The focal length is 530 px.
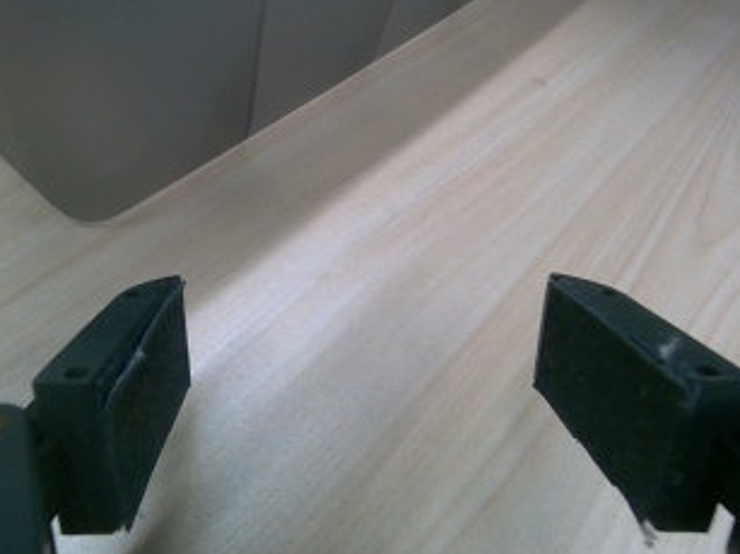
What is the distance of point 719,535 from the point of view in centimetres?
11.4

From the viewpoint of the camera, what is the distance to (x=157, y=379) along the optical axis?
0.252 feet

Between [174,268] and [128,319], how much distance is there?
60 millimetres

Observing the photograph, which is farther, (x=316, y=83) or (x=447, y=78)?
(x=447, y=78)

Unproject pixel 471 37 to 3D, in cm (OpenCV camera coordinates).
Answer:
(4.0, -9.6, 21.4)

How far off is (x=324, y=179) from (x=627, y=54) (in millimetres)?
161

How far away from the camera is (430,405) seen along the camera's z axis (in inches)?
5.18

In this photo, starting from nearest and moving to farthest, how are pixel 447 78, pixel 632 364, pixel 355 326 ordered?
pixel 632 364 < pixel 355 326 < pixel 447 78

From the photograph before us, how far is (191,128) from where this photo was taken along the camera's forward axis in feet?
0.428

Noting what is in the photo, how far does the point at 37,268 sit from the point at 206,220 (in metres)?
0.044

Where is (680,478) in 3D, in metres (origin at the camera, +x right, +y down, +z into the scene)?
(0.041, 0.027, 0.074)

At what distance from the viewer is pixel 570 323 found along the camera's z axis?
0.306 ft

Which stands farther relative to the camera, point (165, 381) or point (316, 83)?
point (316, 83)

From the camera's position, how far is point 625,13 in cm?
25.4

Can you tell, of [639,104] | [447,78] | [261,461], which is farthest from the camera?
[639,104]

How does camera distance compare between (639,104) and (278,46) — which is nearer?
(278,46)

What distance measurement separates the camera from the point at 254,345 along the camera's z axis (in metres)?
0.127

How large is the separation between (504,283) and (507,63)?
4.03 inches

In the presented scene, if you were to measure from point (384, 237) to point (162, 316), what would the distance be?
85 mm

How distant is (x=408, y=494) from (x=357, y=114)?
119 mm

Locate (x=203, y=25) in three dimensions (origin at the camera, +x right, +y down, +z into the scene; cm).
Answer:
(-3.5, -5.3, 10.6)

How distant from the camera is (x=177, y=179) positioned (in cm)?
14.3

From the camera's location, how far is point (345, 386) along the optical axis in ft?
0.421
